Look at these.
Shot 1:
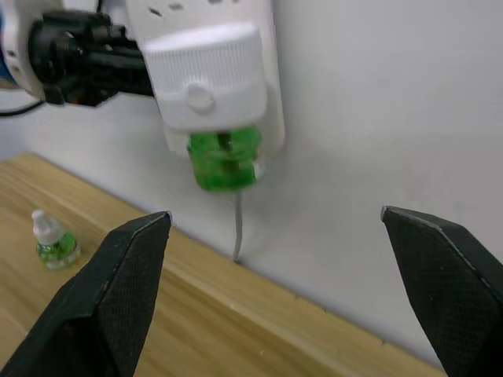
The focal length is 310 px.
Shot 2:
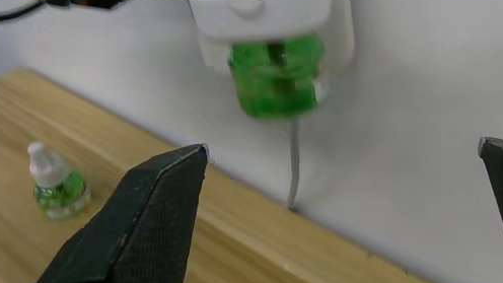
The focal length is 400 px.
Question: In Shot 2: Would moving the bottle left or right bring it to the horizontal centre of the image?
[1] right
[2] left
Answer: [1] right

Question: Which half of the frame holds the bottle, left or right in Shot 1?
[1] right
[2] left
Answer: [2] left

